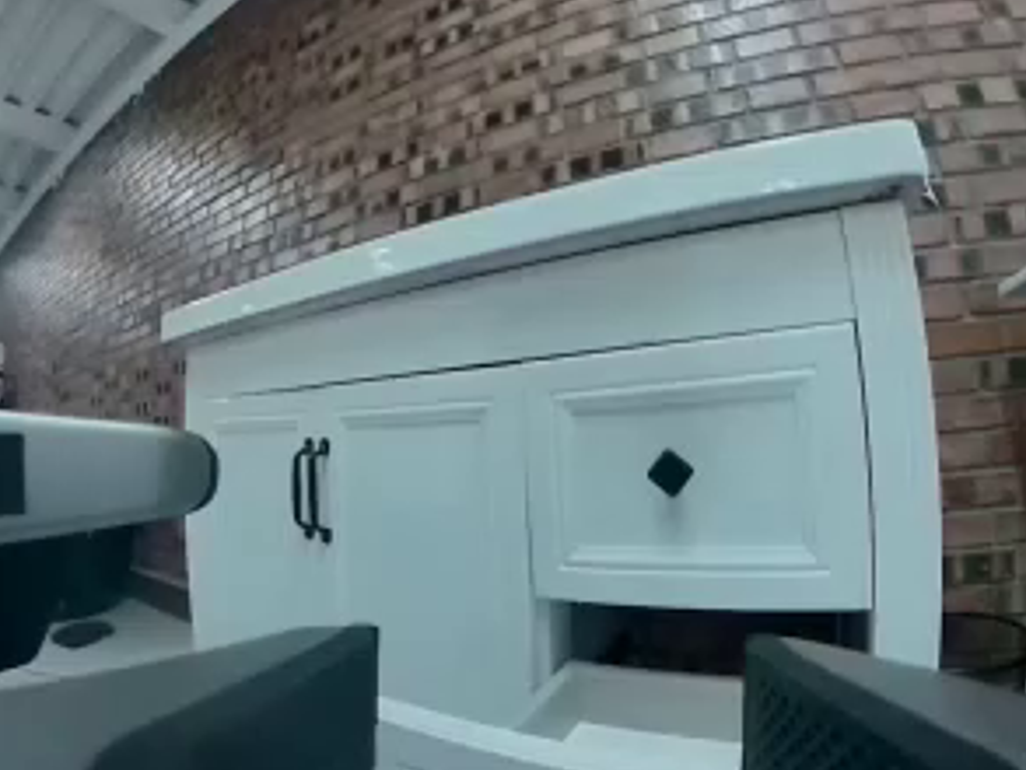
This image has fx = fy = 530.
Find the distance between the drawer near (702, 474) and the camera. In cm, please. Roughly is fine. 41
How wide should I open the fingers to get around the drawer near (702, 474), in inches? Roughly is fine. 11
